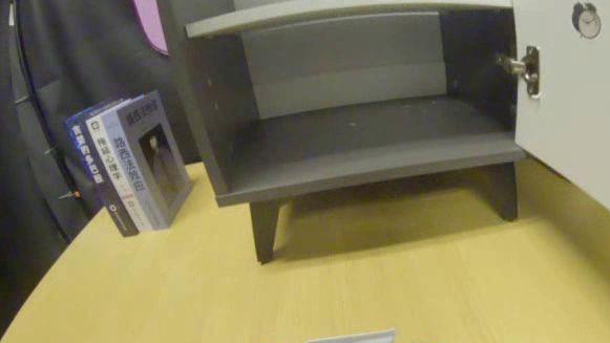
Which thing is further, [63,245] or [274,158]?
[63,245]

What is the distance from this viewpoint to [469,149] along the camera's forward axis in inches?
14.17

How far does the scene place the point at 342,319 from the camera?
0.319 meters

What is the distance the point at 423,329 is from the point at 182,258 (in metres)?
0.369

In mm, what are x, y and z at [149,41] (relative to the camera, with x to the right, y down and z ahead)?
(-353, -348, 672)

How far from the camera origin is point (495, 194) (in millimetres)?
413

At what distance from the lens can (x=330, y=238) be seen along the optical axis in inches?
17.98

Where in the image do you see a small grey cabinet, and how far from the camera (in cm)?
(336, 41), 56.2 cm

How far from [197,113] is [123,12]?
578 millimetres

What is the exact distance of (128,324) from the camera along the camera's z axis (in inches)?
14.63

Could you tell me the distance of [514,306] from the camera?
27.0cm

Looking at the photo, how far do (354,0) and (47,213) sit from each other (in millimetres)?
896

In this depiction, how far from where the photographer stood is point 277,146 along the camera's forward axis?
1.540ft

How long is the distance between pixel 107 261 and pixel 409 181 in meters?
0.553

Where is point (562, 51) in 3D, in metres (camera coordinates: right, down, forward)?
(0.220, -0.136, 0.227)

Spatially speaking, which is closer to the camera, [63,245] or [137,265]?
[137,265]

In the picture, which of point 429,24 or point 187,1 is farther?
point 429,24

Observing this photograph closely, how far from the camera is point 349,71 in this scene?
0.588 metres

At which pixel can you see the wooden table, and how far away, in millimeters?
(168, 304), 395 millimeters
